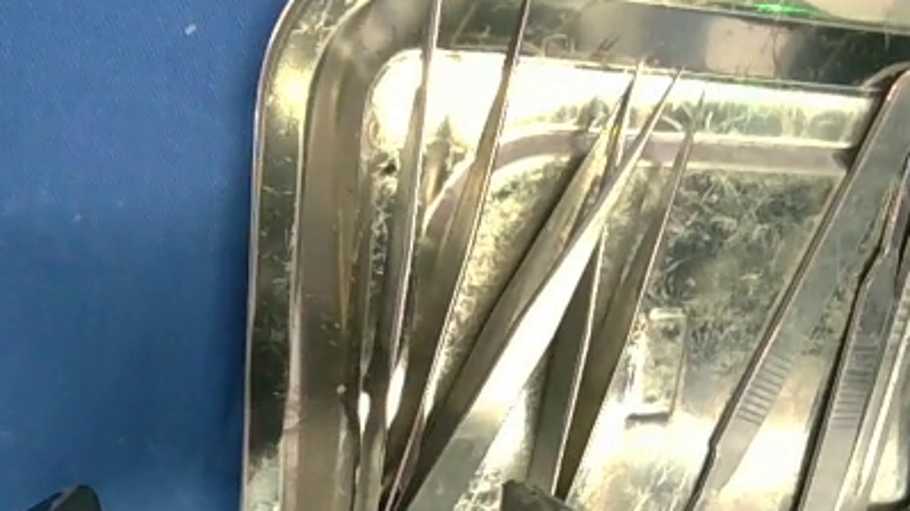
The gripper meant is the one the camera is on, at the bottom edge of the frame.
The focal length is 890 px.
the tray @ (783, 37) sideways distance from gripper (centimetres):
right 9.4
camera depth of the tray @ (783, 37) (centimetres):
17.3
